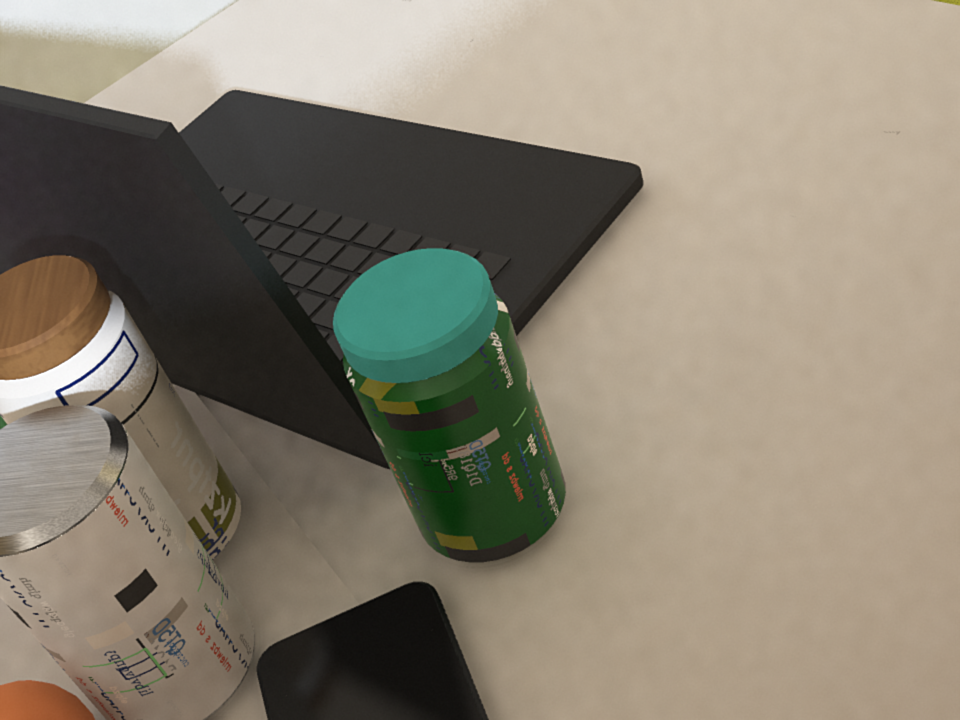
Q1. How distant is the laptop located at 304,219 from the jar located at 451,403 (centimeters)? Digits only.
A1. 27.9

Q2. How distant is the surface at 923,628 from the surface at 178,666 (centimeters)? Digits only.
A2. 26.3

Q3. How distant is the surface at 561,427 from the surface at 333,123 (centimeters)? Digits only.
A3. 29.6

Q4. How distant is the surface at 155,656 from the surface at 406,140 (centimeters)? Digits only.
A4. 36.3

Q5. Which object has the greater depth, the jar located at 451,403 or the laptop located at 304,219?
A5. laptop

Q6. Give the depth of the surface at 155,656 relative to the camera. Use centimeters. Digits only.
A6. 45.6

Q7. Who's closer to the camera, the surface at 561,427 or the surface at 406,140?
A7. surface at 561,427

